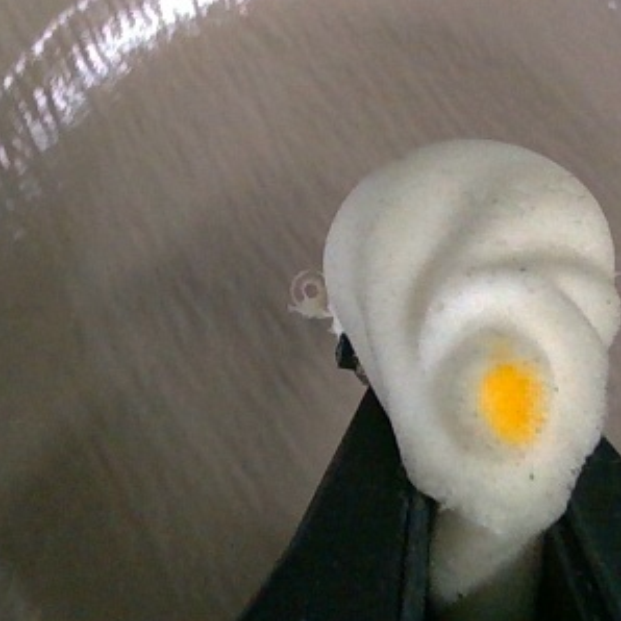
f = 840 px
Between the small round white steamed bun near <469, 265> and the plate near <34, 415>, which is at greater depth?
plate
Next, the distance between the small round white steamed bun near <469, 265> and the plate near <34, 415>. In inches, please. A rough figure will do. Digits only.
4
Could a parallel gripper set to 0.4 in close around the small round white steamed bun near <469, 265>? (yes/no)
no
